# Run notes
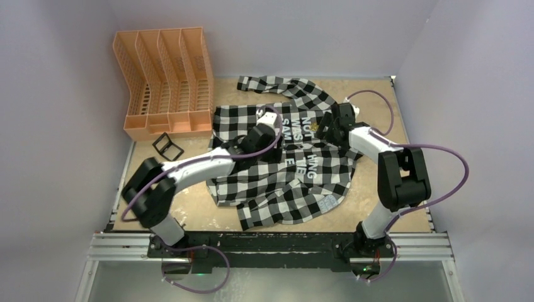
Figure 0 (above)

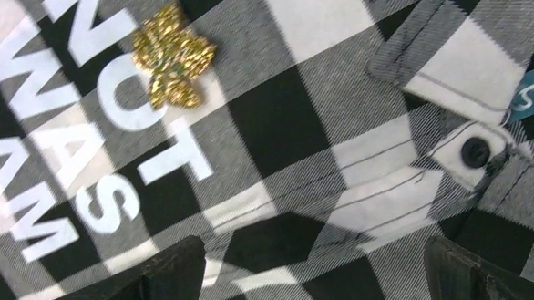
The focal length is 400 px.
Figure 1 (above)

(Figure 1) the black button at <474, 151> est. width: 0.4 inches
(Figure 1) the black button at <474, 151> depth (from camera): 6.2 inches
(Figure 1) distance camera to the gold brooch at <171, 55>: 6.8 inches
